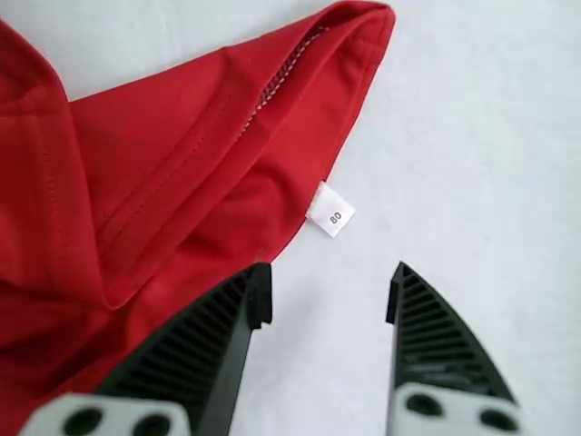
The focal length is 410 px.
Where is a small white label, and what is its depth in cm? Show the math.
Position in the image: (329, 211)
Endpoints: (314, 198), (346, 223)
Span in pixels = sqrt((346 - 314)**2 + (223 - 198)**2) = 41 px
True span ~ 1.6 cm
Depth = focal length * true span / span in pixels = 410 * 1.6 / 41 = 16.0 cm
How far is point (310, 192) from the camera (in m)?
0.157
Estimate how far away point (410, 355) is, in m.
0.089
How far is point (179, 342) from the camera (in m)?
0.090
